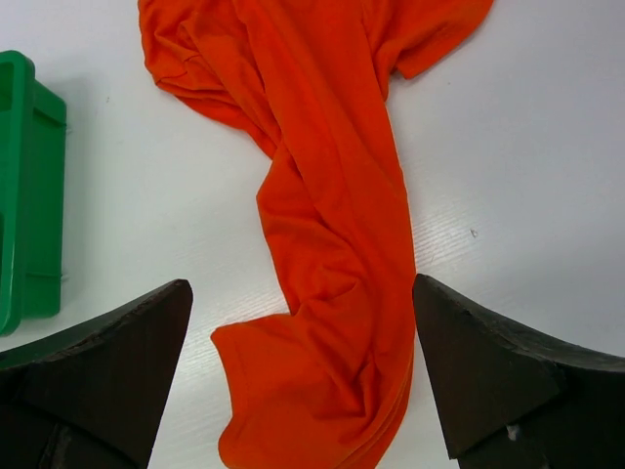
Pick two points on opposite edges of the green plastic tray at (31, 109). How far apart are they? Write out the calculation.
Actual size ≈ 22.1 cm
Edges: (33, 65), (33, 317)
Apparent size = 317 - 65 = 252 px
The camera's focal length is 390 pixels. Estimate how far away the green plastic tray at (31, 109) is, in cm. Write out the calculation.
Depth = focal length * actual size / apparent size = 390 * 22.1 / 252 = 34.2 cm
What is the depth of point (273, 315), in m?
0.298
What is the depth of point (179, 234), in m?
0.341
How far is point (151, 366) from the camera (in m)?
0.114
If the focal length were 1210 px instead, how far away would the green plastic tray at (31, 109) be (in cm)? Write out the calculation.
Depth = focal length * actual size / apparent size = 1210 * 22.1 / 252 = 106.1 cm
